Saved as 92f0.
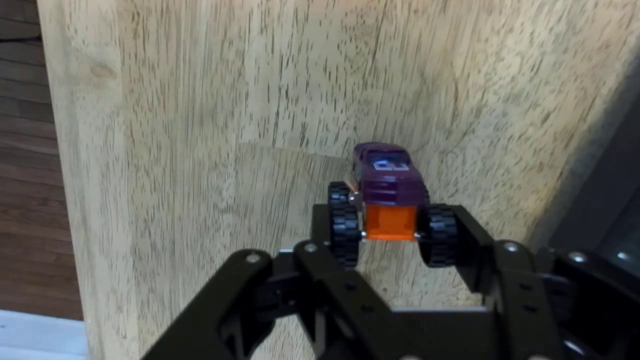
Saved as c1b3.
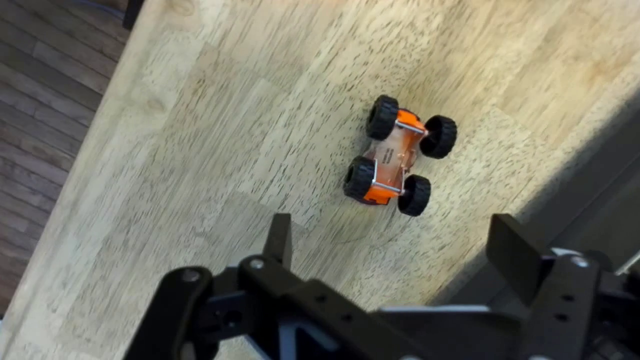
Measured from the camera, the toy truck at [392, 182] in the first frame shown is 15.7cm away.
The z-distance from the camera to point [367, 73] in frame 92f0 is 19.4cm.
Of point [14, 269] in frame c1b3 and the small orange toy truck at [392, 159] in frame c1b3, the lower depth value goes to the small orange toy truck at [392, 159] in frame c1b3.
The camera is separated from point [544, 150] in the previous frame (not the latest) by 21.3cm.
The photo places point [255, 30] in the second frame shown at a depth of 23.7cm.
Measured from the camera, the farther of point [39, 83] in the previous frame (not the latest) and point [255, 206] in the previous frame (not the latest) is point [39, 83] in the previous frame (not the latest).
